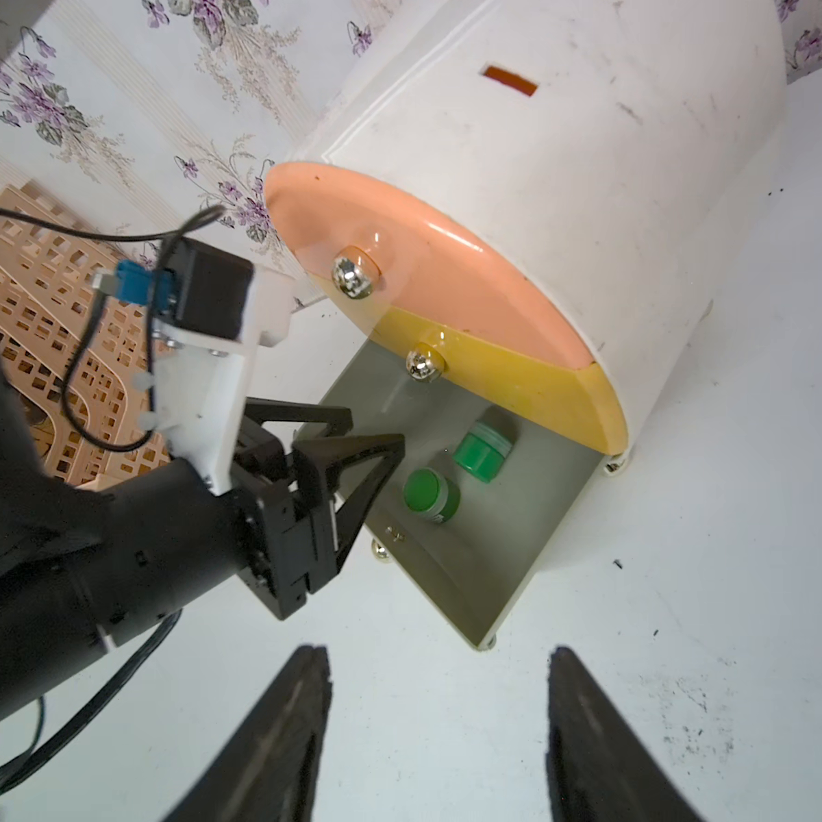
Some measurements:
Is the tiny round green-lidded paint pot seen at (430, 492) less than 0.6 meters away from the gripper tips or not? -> Yes.
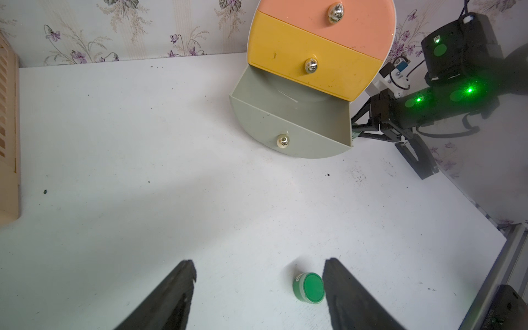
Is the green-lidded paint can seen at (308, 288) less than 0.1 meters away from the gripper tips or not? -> No.
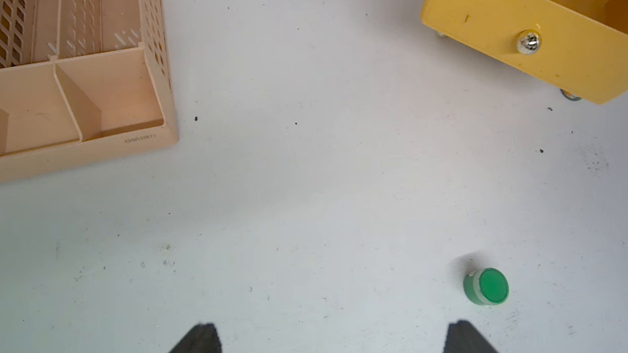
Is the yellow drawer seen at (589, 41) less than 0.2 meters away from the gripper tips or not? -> No.
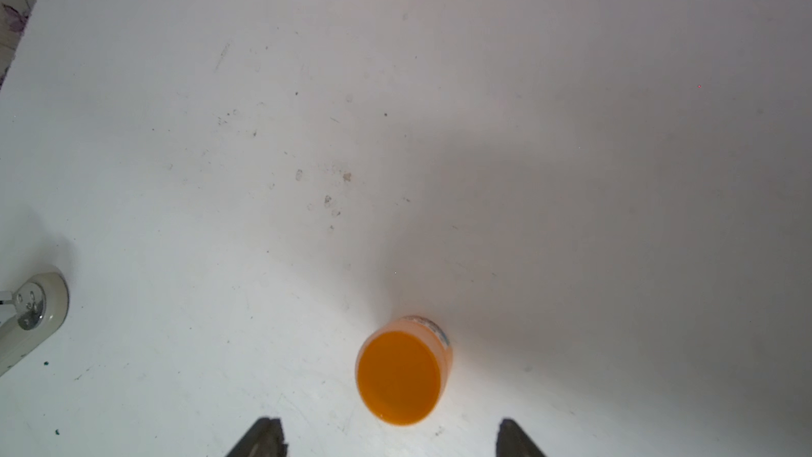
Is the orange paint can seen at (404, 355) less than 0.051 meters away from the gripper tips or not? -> Yes.
